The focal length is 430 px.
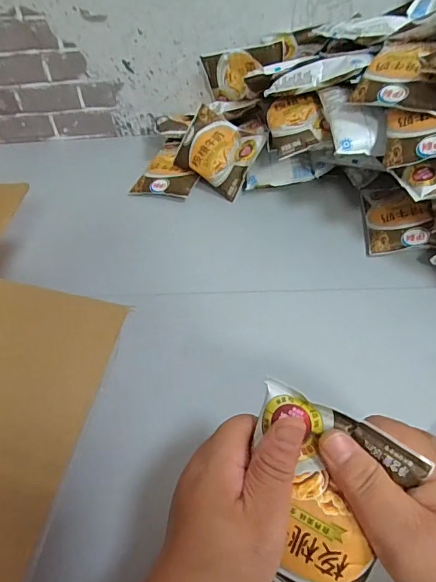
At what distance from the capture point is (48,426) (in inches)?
11.81

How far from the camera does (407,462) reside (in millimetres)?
227

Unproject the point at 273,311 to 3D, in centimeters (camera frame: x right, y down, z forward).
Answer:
(5.9, 2.2, 46.2)

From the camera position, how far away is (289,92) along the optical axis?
548 mm

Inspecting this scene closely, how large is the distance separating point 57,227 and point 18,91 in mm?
324

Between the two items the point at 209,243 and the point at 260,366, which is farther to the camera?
the point at 209,243

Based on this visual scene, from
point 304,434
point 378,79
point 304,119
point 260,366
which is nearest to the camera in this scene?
point 304,434

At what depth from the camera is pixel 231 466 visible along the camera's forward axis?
0.246 metres

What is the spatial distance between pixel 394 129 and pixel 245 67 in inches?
11.59

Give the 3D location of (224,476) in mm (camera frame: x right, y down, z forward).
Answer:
(4, 103, 241)

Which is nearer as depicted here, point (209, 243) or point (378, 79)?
point (378, 79)

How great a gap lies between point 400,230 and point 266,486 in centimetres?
38.7

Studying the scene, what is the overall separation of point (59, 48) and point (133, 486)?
0.665 m

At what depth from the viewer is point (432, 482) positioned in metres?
0.223

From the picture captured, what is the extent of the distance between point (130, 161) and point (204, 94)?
16.8cm

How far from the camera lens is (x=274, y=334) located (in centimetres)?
44.6

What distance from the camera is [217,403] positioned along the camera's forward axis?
403 mm

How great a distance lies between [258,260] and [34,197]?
348 millimetres

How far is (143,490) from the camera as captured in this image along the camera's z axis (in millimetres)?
349

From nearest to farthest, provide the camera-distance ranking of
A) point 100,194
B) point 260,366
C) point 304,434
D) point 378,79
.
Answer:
point 304,434
point 260,366
point 378,79
point 100,194

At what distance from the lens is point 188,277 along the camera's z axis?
55.4 cm

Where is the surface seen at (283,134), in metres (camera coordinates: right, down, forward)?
(0.083, -0.198, 0.549)

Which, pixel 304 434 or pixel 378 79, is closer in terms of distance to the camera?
pixel 304 434
